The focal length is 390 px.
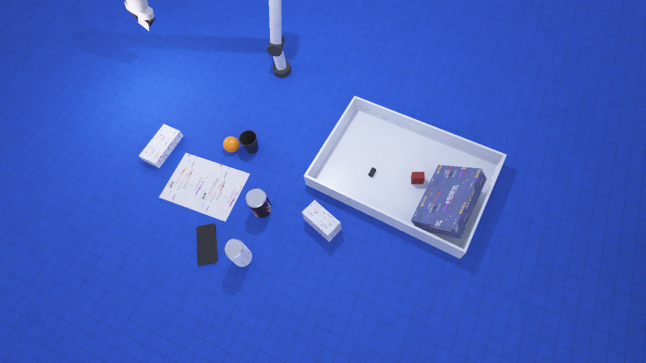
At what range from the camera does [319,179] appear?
148.6 cm

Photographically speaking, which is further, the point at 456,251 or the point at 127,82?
the point at 127,82

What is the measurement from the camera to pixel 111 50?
1886mm

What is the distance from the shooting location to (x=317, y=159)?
144.5cm

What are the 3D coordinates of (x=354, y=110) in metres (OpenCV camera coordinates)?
(0.129, -0.293, 1.608)

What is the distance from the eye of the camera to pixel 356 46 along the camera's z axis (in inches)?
69.53

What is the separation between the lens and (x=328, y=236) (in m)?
1.323

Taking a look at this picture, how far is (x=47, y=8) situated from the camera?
2065 millimetres

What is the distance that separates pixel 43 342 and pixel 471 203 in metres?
1.495

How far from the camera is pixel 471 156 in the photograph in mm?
1476

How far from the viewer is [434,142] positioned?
1.515 meters

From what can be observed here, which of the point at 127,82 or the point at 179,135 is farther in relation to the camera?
the point at 127,82

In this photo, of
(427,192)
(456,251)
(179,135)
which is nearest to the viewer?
(456,251)

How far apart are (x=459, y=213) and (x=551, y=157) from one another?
1.629ft

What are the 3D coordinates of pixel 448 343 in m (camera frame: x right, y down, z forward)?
(0.382, 0.497, 1.211)

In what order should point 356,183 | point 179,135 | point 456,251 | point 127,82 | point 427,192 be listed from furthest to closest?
point 127,82
point 179,135
point 356,183
point 427,192
point 456,251

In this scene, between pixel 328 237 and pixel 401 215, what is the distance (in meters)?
0.277

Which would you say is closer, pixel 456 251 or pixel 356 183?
pixel 456 251

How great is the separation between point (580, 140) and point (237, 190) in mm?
1297

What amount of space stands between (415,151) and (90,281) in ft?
4.192

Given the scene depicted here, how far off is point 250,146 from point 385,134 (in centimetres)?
52.6

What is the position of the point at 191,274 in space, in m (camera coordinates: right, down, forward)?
(-0.460, 0.326, 1.368)

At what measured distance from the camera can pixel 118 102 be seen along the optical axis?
1.738 meters
